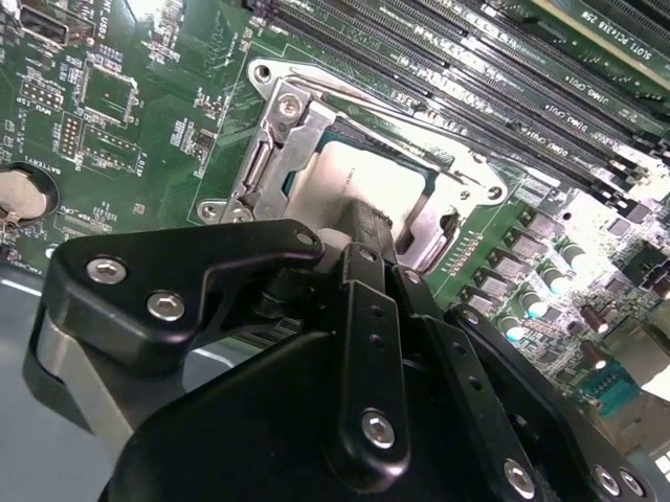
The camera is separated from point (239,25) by 0.131 m.
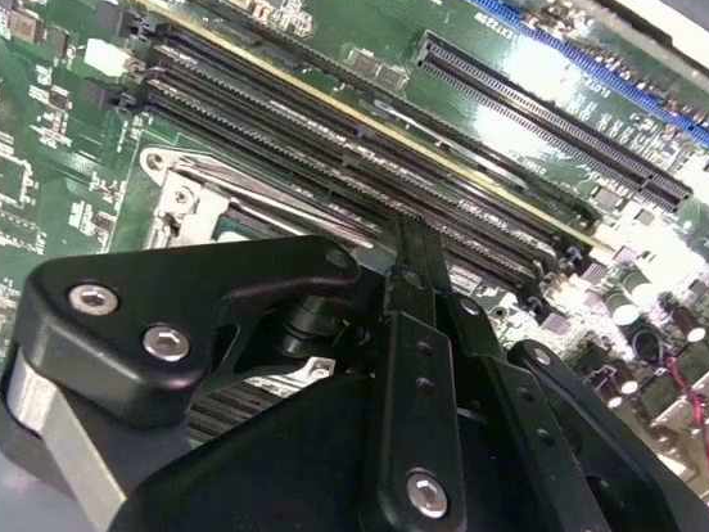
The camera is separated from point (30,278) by 0.073 m.
